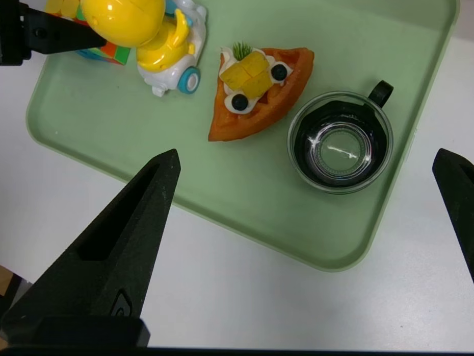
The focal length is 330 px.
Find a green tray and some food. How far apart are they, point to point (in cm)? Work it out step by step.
Green tray: at (374, 30), depth ≈ 29.5 cm
Food: at (264, 76), depth ≈ 25.7 cm
Gap in the image plane ≈ 11.1 cm
Depth gap = 29.5 - 25.7 = 3.8 cm
Distance = √(gap in the image plane² + depth gap²) = √(11.1² + 3.8²) = 11.7 cm
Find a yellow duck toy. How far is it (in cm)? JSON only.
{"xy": [125, 12], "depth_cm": 22.8}
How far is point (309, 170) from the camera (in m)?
0.269
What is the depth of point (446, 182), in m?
0.109
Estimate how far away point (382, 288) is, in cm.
27.6
